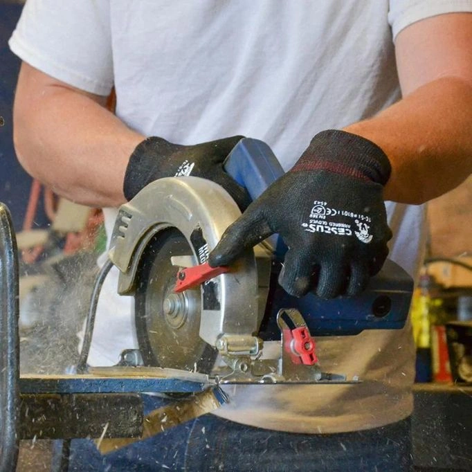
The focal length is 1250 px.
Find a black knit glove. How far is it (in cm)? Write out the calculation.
Pixel: (321, 217)
Opposite edges: (279, 282), (382, 151)
Size in the image = sqrt((382 - 279)^2 + (282 - 151)^2) = 167 px
Physical size: about 14.9 cm
Distance = focal length * physical size / size in the image = 1250 * 14.9 / 167 = 111.5 cm
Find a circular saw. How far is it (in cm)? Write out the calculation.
Pixel: (233, 292)
Opposite edges: (115, 228), (399, 327)
Size in the image = sqrt((399 - 115)^2 + (327 - 228)^2) = 301 px
Physical size: about 28.8 cm
Distance = focal length * physical size / size in the image = 1250 * 28.8 / 301 = 119.6 cm
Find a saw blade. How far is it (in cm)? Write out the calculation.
Pixel: (169, 309)
Opposite edges: (157, 233), (179, 367)
Size in the image = sqrt((179 - 157)^2 + (367 - 233)^2) = 136 px
Physical size: about 13.9 cm
Distance = focal length * physical size / size in the image = 1250 * 13.9 / 136 = 127.8 cm
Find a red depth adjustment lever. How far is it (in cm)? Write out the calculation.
Pixel: (197, 275)
Opposite edges: (175, 284), (226, 266)
Size in the image = sqrt((226 - 175)^2 + (284 - 266)^2) = 54 px
Physical size: about 5.1 cm
Distance = focal length * physical size / size in the image = 1250 * 5.1 / 54 = 118.1 cm
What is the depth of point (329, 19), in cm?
138.7
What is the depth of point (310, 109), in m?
1.402
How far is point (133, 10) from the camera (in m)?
1.438
